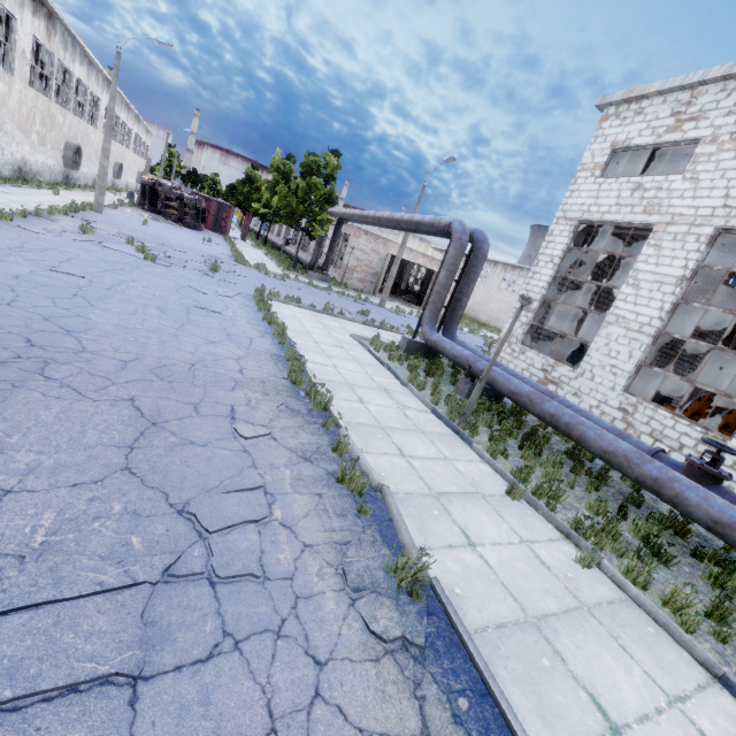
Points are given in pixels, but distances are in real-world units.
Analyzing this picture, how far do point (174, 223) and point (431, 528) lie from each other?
36.2 metres

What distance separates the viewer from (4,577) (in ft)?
8.70

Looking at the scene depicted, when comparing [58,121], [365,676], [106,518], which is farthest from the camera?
[58,121]

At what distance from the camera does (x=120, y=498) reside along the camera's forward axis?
3627 mm

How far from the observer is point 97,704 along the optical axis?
2203 mm

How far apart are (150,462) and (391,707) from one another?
3.38 metres

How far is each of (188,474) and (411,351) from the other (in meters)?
11.3

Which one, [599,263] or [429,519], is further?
[599,263]

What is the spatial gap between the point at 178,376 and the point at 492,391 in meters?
8.96

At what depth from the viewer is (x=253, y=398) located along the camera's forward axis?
6582mm

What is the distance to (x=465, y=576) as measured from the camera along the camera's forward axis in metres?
4.24

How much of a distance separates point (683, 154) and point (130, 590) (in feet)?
72.8

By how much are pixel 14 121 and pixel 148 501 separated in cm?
2835

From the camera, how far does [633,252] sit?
55.9ft

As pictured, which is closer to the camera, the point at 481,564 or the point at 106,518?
the point at 106,518

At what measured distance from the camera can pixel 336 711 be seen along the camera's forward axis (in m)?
2.59

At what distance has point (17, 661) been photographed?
2230 millimetres

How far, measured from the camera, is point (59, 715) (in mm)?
2105

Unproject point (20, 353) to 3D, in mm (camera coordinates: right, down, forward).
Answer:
(-5088, -210, 5383)

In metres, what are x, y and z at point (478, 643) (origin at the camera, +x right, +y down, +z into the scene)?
(1.05, 2.61, 3.49)

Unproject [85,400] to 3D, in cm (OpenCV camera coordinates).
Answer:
(-374, 43, 488)

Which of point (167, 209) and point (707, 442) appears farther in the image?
point (167, 209)

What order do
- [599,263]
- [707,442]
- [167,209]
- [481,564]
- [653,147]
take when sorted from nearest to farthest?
[481,564], [707,442], [653,147], [599,263], [167,209]
